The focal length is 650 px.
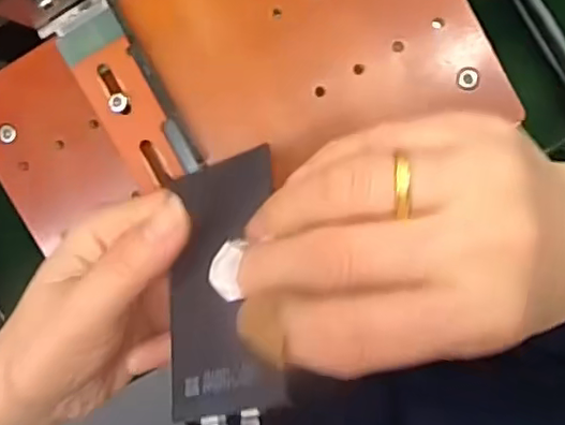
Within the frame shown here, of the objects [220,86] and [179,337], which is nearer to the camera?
[179,337]

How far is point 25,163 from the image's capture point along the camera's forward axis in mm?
309

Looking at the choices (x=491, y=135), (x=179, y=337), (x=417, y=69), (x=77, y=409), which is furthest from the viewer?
(x=417, y=69)

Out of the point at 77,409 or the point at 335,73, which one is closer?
the point at 77,409

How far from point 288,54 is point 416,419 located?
0.174 meters

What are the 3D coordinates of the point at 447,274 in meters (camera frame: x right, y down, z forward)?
(0.041, 0.015, 0.161)

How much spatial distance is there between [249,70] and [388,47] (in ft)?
0.210

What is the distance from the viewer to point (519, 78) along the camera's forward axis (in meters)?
0.390

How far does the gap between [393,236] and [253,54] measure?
15.7 centimetres

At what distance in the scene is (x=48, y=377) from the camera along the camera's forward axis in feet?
0.749

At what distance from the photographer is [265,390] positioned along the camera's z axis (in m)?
0.193

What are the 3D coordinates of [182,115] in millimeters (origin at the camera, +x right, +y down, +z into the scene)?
(-45, -44, 294)

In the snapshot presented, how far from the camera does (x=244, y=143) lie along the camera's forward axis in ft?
0.981

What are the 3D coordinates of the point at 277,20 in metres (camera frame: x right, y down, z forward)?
(-0.002, -0.087, 0.295)

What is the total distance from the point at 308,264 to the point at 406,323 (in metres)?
0.032

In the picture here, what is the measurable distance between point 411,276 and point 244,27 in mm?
172

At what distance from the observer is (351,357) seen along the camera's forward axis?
0.508 feet

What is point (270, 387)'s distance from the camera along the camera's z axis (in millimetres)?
192

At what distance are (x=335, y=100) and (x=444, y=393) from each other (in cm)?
14.5

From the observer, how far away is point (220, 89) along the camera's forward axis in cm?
29.6

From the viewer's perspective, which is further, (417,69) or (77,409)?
(417,69)

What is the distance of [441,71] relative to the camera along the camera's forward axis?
0.290m

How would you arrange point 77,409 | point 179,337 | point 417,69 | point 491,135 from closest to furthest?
1. point 491,135
2. point 179,337
3. point 77,409
4. point 417,69
